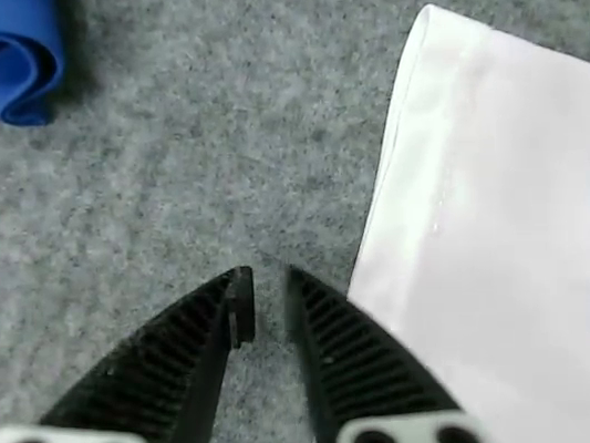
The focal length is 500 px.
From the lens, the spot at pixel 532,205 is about 17.1 centimetres away.
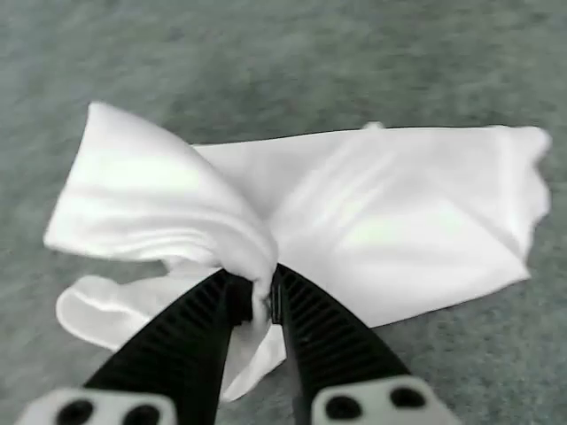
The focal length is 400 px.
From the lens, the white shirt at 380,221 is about 19.7 centimetres away.
